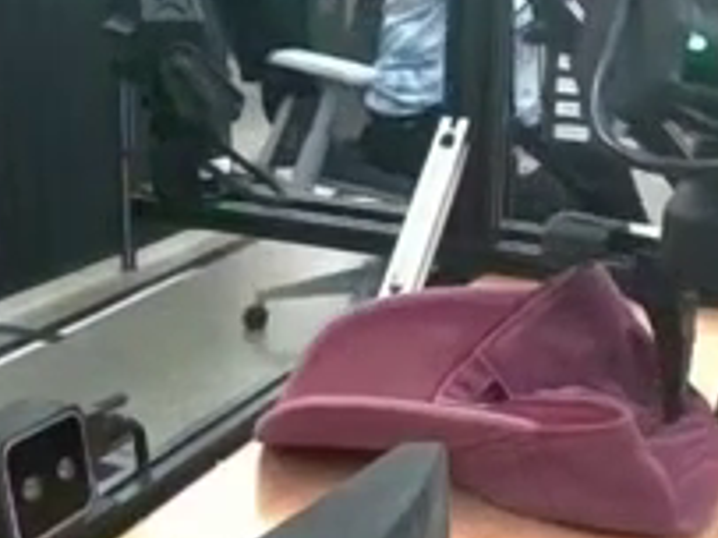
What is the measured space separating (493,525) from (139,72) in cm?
48.7

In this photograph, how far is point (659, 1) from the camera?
46.9 cm

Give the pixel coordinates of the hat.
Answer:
(489, 401)

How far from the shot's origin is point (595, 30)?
0.523 m

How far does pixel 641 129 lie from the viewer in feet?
1.597

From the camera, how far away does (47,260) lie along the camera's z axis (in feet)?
9.871

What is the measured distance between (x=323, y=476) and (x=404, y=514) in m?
0.444

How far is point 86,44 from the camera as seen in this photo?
296.3cm

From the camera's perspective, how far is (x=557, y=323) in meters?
0.599

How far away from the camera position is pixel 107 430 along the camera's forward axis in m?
0.500

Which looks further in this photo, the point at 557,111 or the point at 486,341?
the point at 557,111

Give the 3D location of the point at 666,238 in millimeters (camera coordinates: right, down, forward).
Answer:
(135, -14, 489)

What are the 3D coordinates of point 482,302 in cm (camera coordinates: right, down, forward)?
(6.8, 1.8, 61.3)

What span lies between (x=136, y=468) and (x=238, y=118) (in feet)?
1.365

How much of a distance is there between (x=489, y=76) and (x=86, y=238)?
8.032ft

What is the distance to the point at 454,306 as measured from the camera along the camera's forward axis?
608 millimetres

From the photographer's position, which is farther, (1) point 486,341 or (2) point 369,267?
(2) point 369,267
